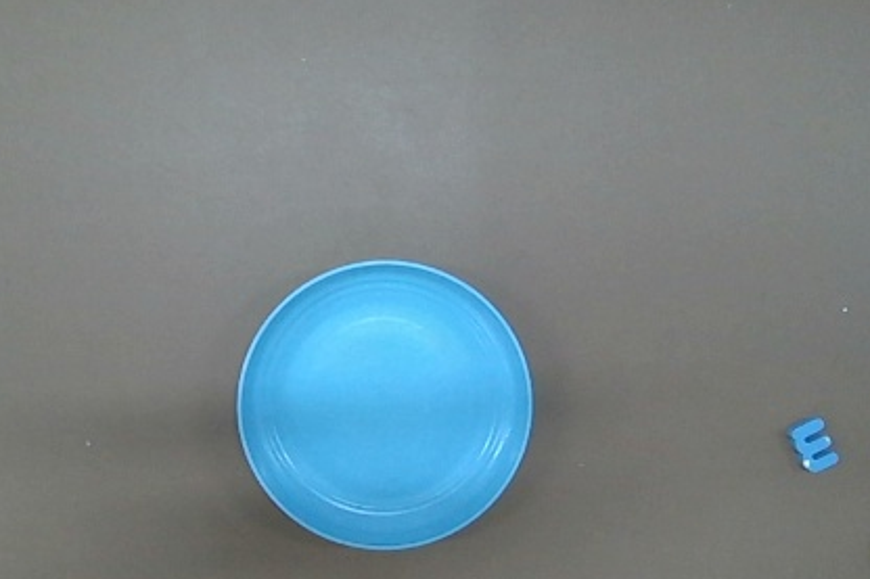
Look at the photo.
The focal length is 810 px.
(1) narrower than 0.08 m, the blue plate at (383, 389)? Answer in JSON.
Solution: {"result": false}
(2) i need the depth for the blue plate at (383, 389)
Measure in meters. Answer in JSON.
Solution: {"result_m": 0.563}
